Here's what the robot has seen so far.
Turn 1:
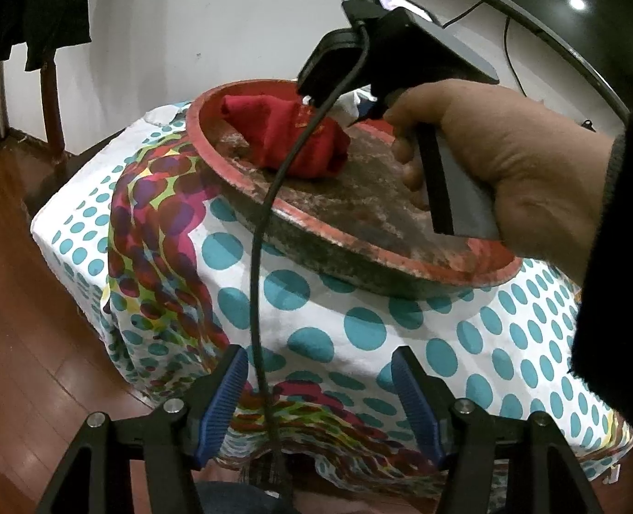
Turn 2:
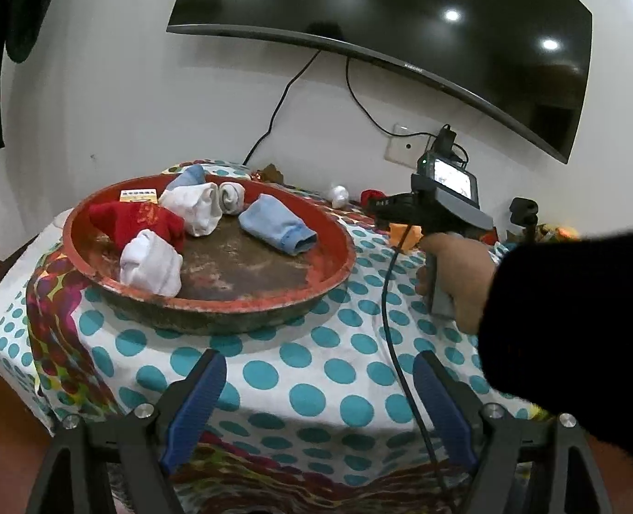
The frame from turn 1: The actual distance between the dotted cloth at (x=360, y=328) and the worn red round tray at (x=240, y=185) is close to 0.094 m.
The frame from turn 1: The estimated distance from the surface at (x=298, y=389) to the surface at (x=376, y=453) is 0.156 m.
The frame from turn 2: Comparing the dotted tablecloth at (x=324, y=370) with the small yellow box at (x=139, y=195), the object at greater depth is the small yellow box.
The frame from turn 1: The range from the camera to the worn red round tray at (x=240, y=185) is 0.129 m.
